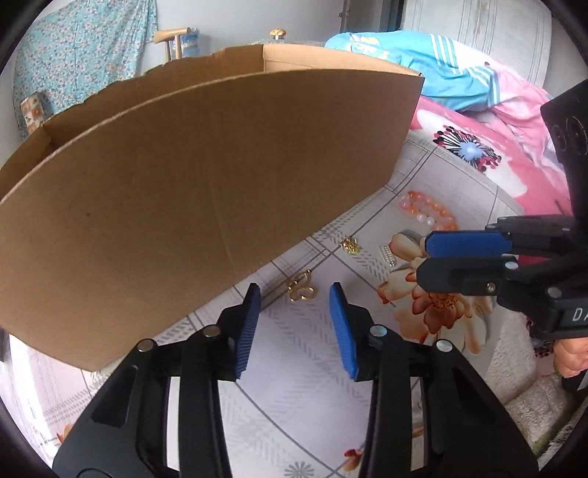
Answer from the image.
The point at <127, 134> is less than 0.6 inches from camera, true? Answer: No
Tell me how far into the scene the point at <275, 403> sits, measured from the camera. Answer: 3.6 inches
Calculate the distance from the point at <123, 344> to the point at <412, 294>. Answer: 7.2 inches
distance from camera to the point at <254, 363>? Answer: 4.1 inches
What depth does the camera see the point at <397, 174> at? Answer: 8.6 inches
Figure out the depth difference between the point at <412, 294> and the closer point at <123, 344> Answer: 1.8 inches
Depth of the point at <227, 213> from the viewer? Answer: 3.5 inches
